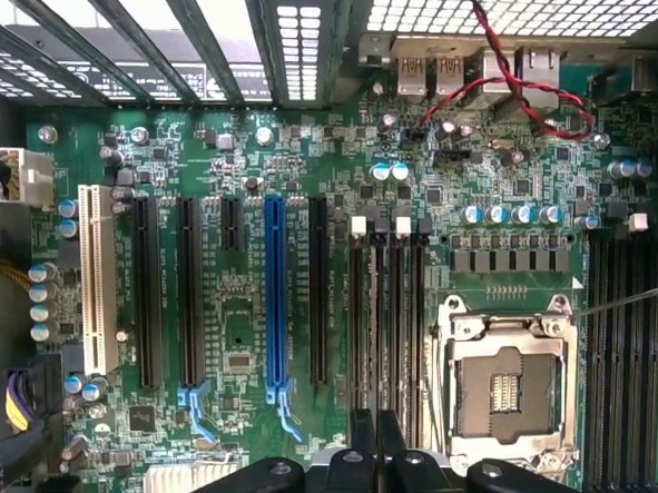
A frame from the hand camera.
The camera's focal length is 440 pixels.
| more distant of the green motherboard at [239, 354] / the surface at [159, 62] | the green motherboard at [239, 354] |
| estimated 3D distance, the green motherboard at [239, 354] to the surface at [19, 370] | 9.3 centimetres |
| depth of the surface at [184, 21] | 12.7 centimetres |
